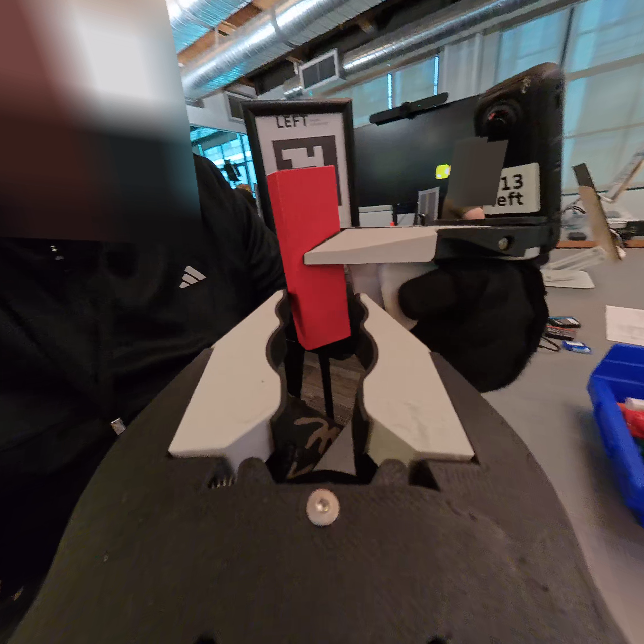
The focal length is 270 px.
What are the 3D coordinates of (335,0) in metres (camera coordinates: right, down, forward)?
(0.133, -3.061, 2.576)

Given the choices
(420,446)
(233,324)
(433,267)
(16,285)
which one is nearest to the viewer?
(420,446)

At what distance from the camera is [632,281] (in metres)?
0.884

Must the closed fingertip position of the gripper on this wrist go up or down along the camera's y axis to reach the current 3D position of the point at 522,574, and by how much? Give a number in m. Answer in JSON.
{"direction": "down", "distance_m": 0.054}

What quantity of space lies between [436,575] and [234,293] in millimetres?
369

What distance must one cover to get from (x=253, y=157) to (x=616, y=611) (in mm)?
781

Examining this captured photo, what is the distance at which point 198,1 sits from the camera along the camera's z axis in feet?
8.186

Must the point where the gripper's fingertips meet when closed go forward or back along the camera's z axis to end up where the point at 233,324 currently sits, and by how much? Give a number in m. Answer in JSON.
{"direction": "forward", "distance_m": 0.218}

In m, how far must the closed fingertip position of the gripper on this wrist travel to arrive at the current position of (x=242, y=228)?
0.276

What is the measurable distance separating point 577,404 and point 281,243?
524 millimetres

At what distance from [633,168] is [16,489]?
252.4 centimetres

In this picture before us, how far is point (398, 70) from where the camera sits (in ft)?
13.577

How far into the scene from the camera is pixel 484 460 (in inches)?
2.42

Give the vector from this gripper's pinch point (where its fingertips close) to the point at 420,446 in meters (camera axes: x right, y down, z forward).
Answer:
(0.023, 0.044, -0.089)

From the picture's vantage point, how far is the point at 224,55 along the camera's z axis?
339.3 centimetres

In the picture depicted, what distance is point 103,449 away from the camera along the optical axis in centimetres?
25.7

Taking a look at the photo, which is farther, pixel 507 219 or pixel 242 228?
pixel 242 228

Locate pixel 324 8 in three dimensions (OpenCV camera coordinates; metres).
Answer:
(0.028, -3.086, 2.663)

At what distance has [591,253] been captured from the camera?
3.092 ft

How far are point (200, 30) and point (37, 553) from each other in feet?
14.154

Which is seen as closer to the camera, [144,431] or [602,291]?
[144,431]

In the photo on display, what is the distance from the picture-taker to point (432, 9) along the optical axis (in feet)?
11.226

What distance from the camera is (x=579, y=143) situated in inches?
138.85

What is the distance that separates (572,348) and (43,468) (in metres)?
0.821

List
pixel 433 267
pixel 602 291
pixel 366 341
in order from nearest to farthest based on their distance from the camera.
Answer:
pixel 366 341
pixel 433 267
pixel 602 291

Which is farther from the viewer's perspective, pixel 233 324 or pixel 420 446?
pixel 233 324

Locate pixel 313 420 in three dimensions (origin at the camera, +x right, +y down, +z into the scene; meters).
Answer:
(-0.015, 0.168, 0.464)
